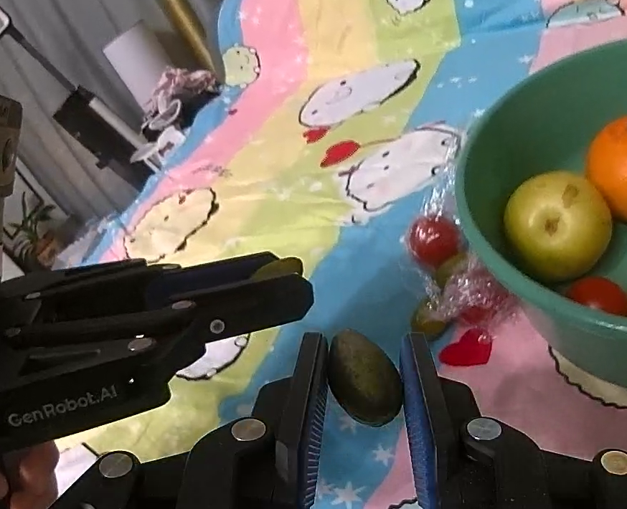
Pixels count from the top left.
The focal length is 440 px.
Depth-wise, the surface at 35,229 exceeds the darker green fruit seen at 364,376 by 2059mm.
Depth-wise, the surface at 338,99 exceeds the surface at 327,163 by 108mm.
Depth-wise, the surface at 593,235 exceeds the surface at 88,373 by 75mm.
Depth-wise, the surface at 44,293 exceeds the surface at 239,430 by 77mm.
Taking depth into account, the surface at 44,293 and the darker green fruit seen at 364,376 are 134mm apart.
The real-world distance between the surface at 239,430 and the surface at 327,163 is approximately 367mm.
